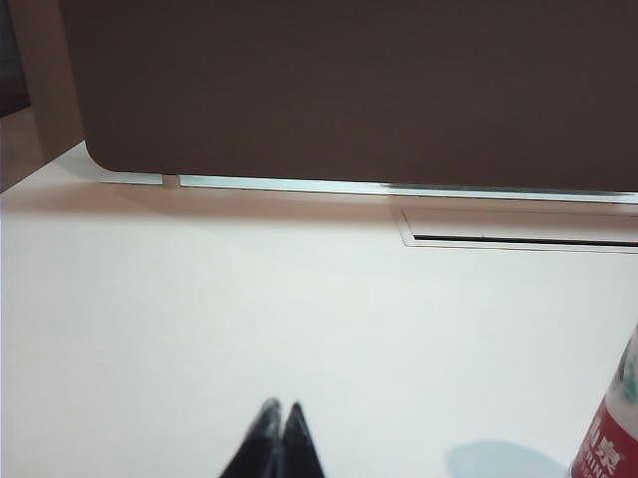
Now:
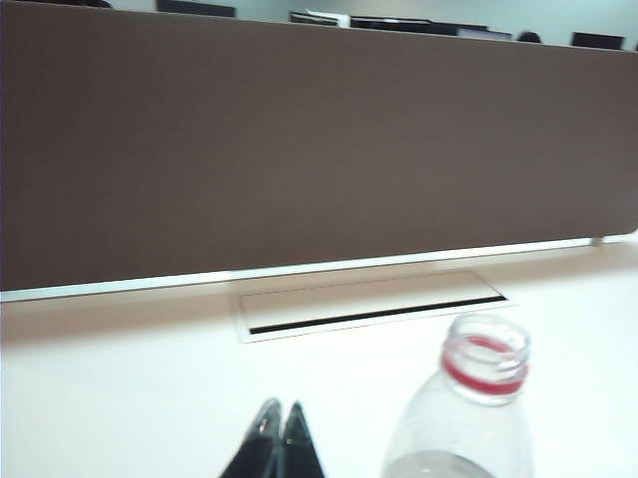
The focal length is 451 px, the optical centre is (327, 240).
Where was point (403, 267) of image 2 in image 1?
[581, 204]
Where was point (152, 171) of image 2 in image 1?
[334, 68]
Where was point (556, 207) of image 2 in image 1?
out of view
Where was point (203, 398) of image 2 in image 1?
[373, 283]
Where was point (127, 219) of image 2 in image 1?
[304, 117]
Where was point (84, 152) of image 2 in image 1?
[276, 43]
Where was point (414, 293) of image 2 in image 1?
[597, 229]
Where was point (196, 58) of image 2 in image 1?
out of view
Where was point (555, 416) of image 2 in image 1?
out of view
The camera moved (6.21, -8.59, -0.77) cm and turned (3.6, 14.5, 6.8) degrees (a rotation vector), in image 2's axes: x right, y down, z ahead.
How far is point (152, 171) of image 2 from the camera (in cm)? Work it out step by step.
Match in image 1: (334, 68)
Lens distortion: small
With the camera's turn undone = (334, 68) rotated by (-3.6, -14.5, -6.8) degrees = (200, 102)
Disparity in y = 102 - 171 = -69 px
Pixels from centre = 102 - 240 = -138 px
Depth = (focal length × move down - pixels from centre × move ahead) / disparity = (451 × (-8.59) - (-138) × (-0.77)) / (-69) = (-3874.09 - 106.26) / (-69) = -3980.35 / (-69) = 57.7 cm
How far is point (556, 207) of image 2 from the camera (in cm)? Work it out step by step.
Match in image 1: out of view, so can't triangulate
Depth by eye ≈ 78.3 cm
